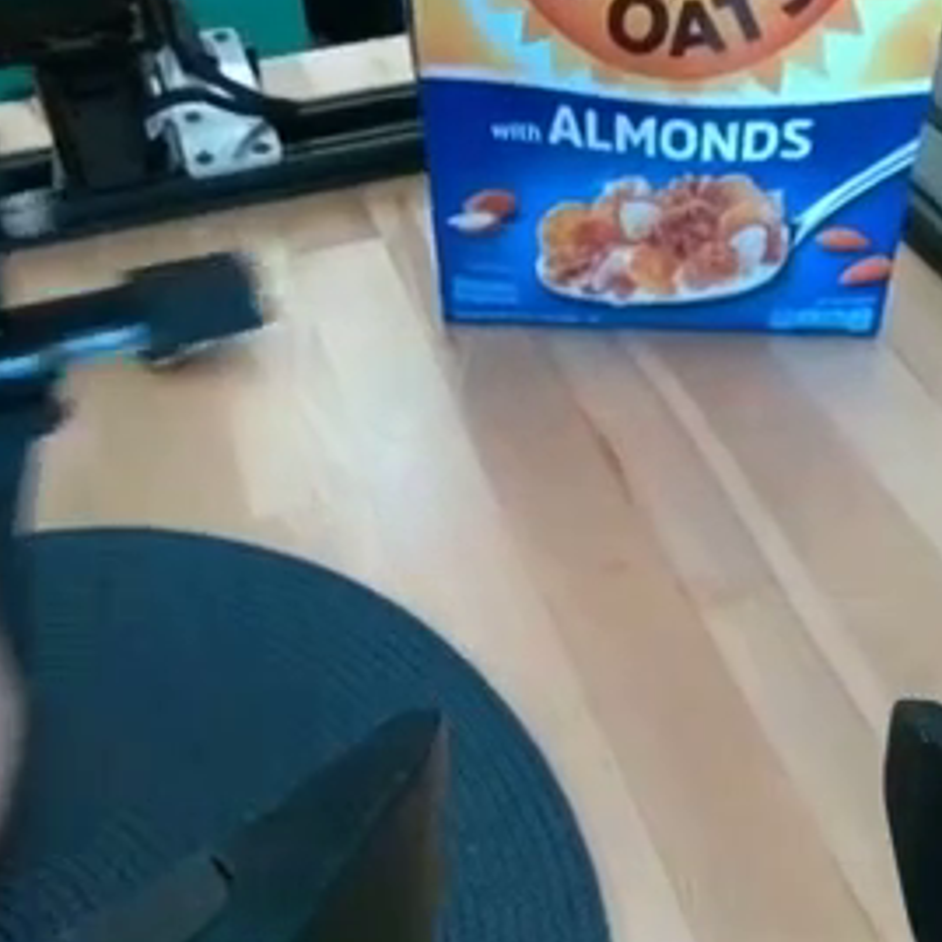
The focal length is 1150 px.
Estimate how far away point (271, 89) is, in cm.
71.0
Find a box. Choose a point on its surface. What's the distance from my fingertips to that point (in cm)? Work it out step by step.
Where the fingertips would meet: pixel (647, 771), depth ~ 10.9 cm
Box: pixel (670, 99), depth ~ 42.7 cm
Ahead = object depth - fingertip depth = 42.7 - 10.9 = 31.8 cm
Right of the fingertips ~ 4.0 cm
Down from the fingertips ~ -19.7 cm
Straight-line distance = sqrt(ahead**2 + right**2 + down**2) = sqrt(31.8**2 + 4.0**2 + (-19.7)**2) = 37.6 cm
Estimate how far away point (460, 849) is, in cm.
33.4
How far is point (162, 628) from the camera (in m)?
0.40
